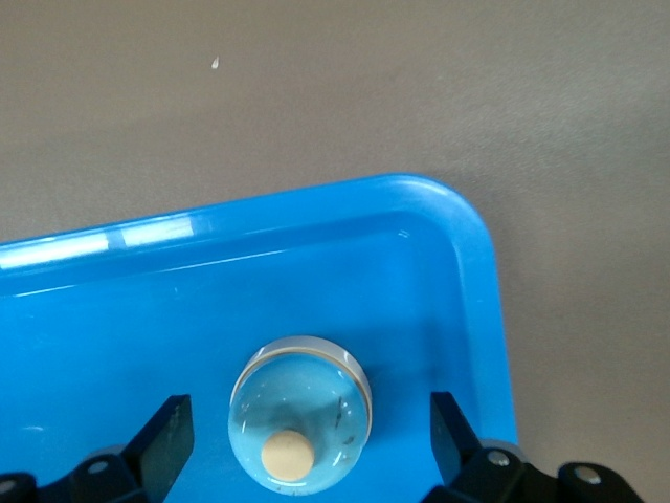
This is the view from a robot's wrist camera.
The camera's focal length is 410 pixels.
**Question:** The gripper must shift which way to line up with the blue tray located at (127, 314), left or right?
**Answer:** left

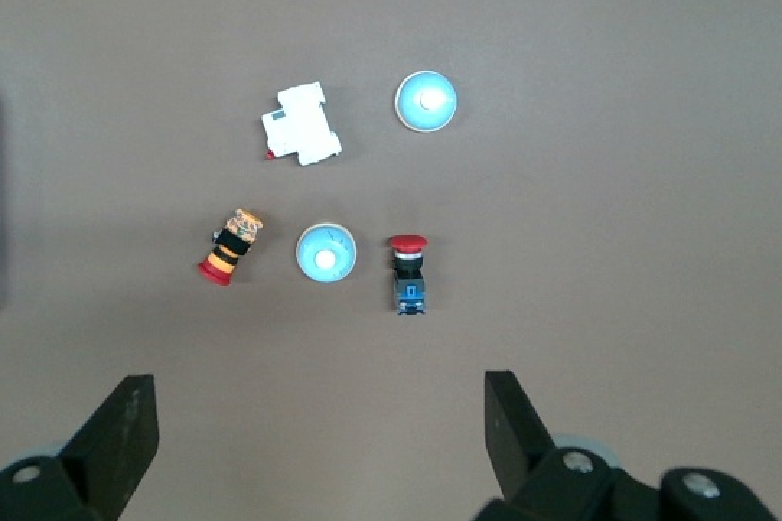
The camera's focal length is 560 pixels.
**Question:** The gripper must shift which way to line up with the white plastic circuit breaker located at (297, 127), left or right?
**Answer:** left

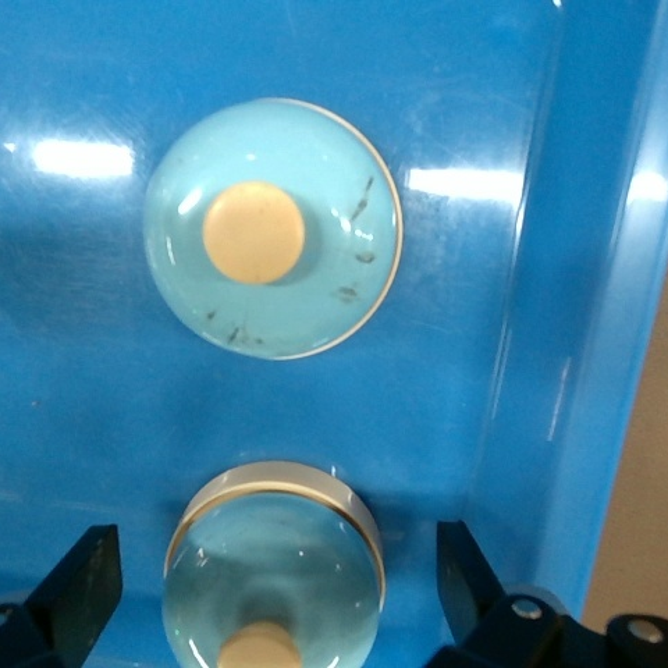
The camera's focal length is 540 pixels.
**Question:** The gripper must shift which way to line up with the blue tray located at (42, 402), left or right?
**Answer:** left

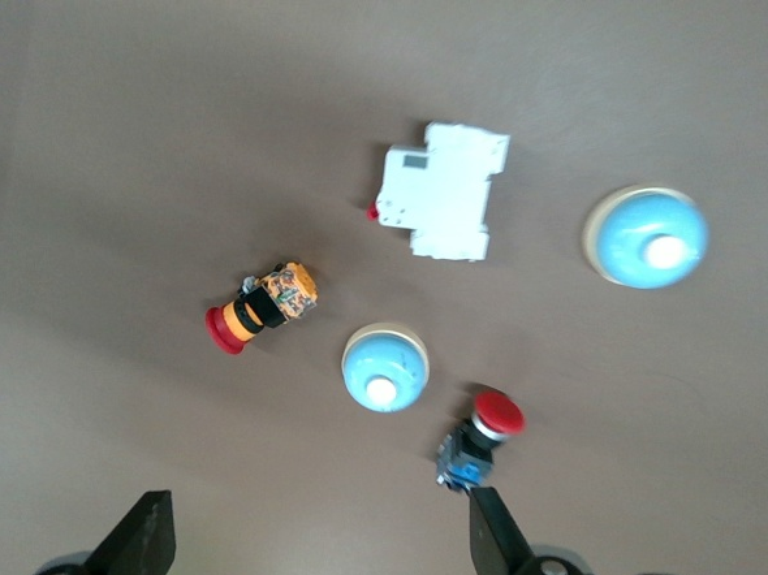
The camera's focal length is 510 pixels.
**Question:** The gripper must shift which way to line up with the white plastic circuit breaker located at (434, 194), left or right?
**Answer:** right

